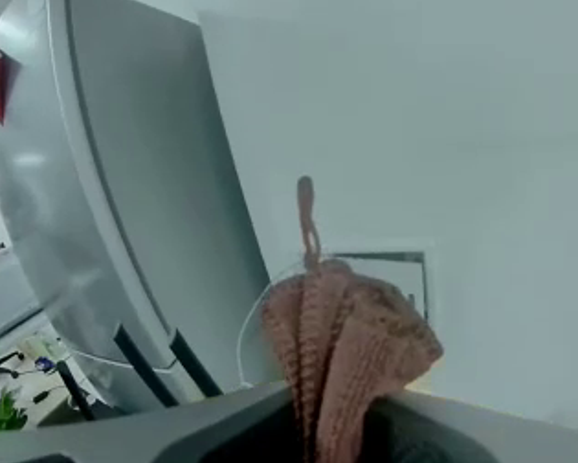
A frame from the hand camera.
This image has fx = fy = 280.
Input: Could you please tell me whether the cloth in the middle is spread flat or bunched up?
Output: The cloth is bunched up and hanging in loose folds.
Input: Estimate how far from the lens the tall grey metal fridge @ (x=98, y=203) is. Measure in meters. Leave out the unit.
Output: 0.459
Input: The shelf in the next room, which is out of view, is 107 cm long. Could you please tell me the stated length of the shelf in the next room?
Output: The shelf in the next room is stated to be 107 cm long.
Input: From this vantage point, how far off is the white rectangular wall box @ (x=408, y=272) in meters? Leave out the unit.
Output: 0.501
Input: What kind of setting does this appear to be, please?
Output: Indoors, beside a pale wall
Input: Of pixel (x=274, y=72) and pixel (x=173, y=39), is the latter farther from the camera?
Output: Yes
Input: Could you work out the distance between the white rectangular wall box @ (x=408, y=272) and the tall grey metal fridge @ (x=98, y=203) in meters? Leave out the unit.
Output: 0.591
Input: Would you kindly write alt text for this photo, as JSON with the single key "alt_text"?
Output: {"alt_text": "A bunched pinkish-brown cloth with a hanging loop in front of a pale wall, next to a tall grey metal appliance."}
